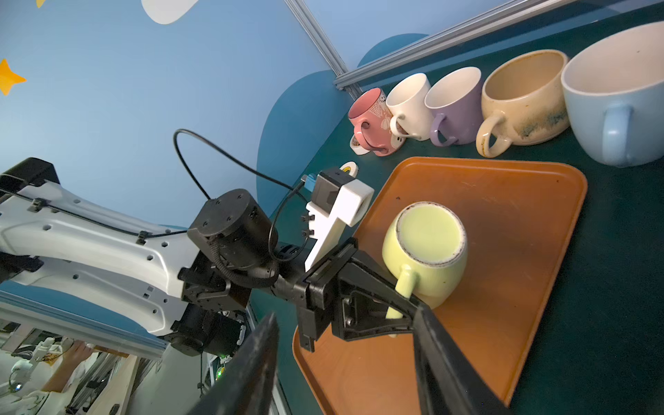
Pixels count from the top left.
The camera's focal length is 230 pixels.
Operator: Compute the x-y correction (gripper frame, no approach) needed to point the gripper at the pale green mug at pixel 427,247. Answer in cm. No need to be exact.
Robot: 8 centimetres right; 4 centimetres down
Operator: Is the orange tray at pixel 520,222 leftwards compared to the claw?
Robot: No
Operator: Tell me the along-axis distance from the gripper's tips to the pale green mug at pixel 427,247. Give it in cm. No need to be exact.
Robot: 10 centimetres
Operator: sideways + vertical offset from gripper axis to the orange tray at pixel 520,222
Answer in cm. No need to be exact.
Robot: 22 centimetres right; 6 centimetres down
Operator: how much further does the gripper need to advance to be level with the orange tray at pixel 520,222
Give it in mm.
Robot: 172 millimetres
